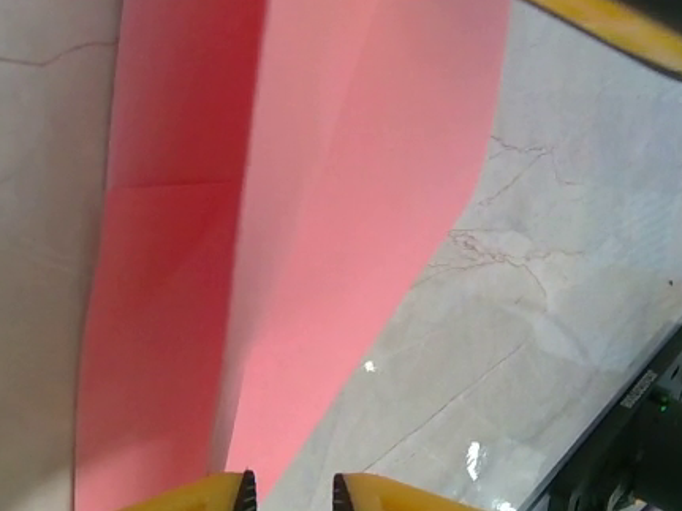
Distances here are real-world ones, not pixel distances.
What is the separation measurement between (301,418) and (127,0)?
93 mm

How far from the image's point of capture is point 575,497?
306mm

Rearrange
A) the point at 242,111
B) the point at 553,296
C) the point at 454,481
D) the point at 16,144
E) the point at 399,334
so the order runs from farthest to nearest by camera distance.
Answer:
the point at 553,296 → the point at 454,481 → the point at 399,334 → the point at 242,111 → the point at 16,144

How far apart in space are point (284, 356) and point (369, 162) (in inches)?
1.76

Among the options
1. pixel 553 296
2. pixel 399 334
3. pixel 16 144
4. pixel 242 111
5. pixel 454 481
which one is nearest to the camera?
pixel 16 144

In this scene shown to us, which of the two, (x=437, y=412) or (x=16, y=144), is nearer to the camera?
(x=16, y=144)

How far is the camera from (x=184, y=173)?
0.10 metres

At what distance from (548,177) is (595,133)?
0.118 ft

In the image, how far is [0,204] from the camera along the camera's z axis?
77mm

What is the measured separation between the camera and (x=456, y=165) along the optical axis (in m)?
0.16

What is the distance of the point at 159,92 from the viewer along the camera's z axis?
0.294 feet

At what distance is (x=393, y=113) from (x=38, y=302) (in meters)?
0.08

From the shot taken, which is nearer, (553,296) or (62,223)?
(62,223)

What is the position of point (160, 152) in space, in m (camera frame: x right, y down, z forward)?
(-0.027, -0.016, 0.092)

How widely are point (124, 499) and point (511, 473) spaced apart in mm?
193

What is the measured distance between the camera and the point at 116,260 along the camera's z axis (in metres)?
0.09

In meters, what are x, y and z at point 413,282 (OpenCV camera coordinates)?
(0.018, 0.007, 0.160)

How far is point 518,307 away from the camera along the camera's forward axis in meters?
0.21

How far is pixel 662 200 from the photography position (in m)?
0.32

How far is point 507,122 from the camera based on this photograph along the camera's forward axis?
17.5 centimetres

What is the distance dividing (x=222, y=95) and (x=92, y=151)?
23 millimetres

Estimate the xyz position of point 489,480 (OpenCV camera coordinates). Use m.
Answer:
(0.056, 0.086, 0.239)

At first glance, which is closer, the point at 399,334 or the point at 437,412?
the point at 399,334
